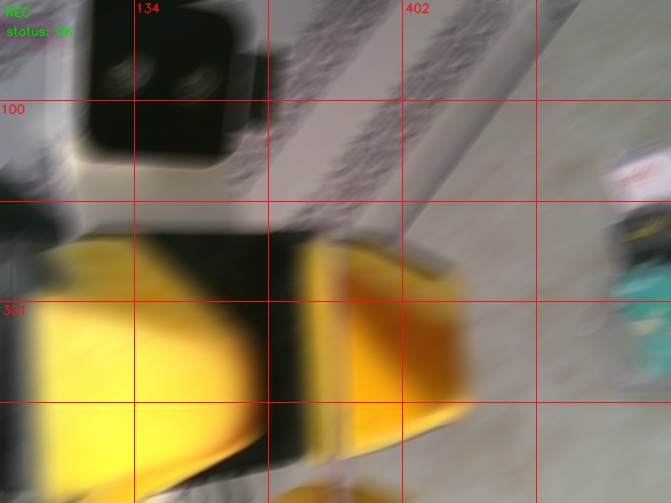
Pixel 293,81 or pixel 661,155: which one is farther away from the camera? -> pixel 293,81
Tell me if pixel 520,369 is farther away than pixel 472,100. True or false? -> false
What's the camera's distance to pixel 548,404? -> 15 in
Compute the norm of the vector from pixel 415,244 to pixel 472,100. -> 10 in
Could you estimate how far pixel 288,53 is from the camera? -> 29 in
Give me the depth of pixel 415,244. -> 27 in
